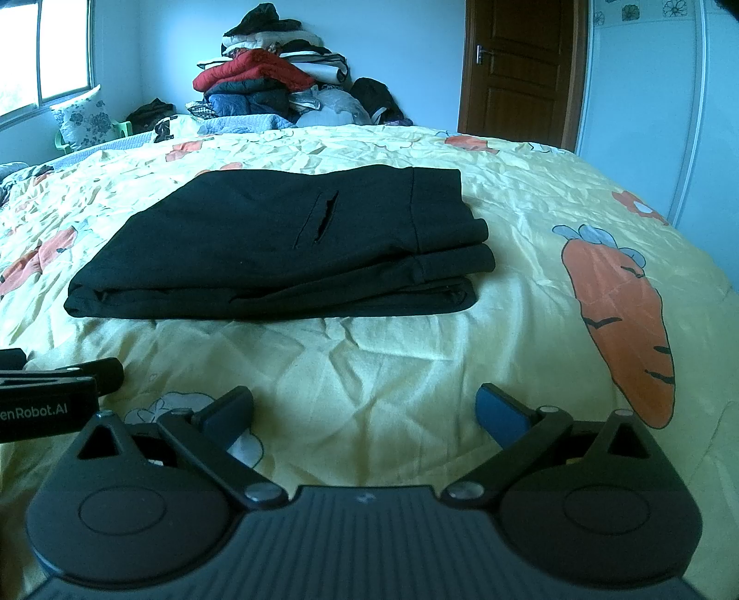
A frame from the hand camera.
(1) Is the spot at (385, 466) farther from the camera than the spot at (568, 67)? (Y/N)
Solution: N
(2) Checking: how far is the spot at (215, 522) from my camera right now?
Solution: Close to 5 centimeters.
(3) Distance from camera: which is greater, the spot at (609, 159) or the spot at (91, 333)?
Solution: That would be the spot at (609, 159).
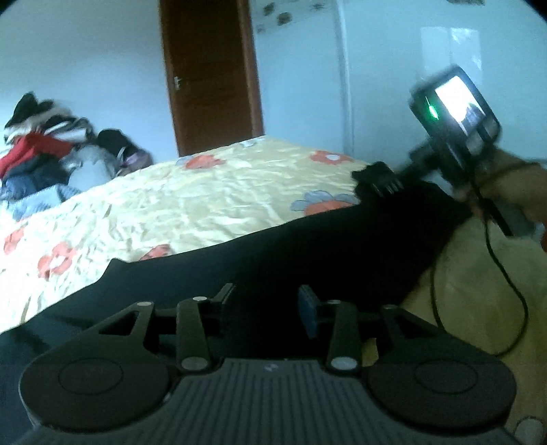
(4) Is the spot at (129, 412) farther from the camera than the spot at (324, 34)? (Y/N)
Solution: N
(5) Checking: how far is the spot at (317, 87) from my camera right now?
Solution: Close to 94 centimeters.
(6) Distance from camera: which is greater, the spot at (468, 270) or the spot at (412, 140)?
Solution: That would be the spot at (412, 140).
